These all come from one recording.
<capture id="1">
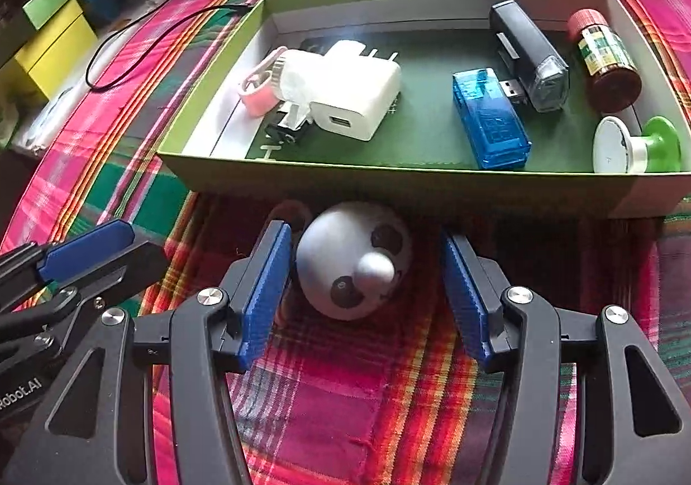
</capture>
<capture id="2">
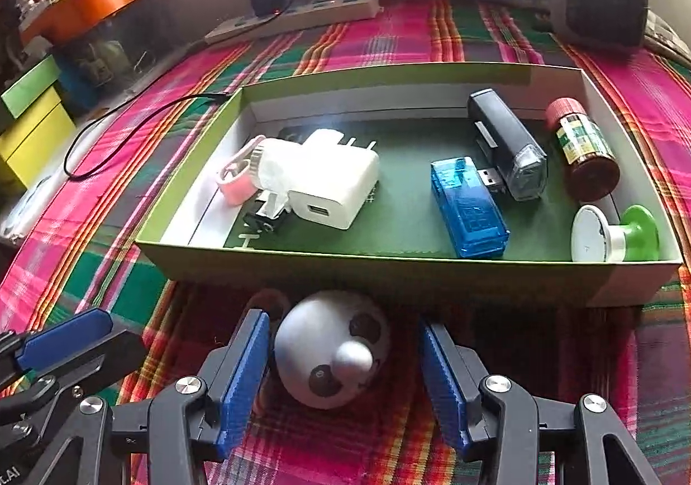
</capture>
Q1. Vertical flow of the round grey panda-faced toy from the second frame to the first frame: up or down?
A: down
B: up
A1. B

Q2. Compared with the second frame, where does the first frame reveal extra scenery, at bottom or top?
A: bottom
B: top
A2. A

